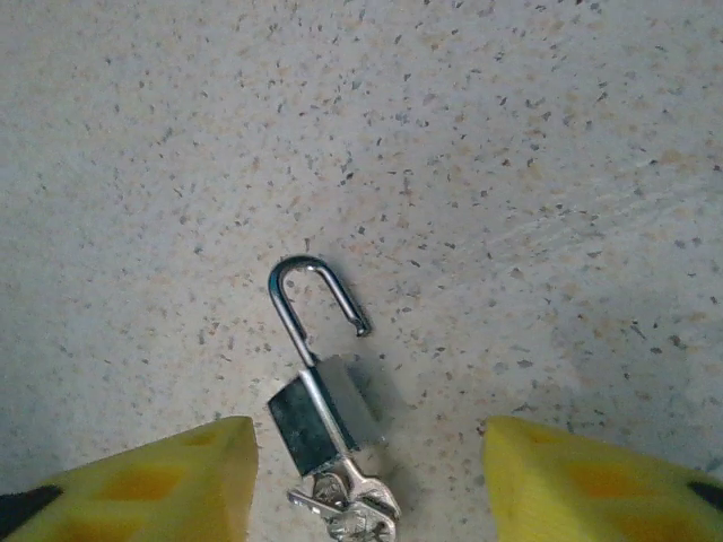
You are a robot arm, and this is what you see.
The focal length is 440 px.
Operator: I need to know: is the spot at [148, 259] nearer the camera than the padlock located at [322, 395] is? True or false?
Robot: False.
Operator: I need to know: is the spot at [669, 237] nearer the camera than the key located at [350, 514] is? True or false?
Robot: True.
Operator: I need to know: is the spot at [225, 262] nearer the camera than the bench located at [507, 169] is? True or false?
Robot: False.
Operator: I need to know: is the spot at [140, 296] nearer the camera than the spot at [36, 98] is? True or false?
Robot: True.
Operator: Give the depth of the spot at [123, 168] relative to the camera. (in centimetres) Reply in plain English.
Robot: The camera is separated from the spot at [123, 168] by 21.5 centimetres.
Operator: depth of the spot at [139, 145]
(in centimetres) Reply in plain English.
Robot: Measured from the camera, the spot at [139, 145] is 21.1 centimetres away.
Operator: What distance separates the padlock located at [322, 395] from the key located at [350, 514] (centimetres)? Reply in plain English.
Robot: In the real scene, the padlock located at [322, 395] and the key located at [350, 514] are separated by 3.9 centimetres, point to point.
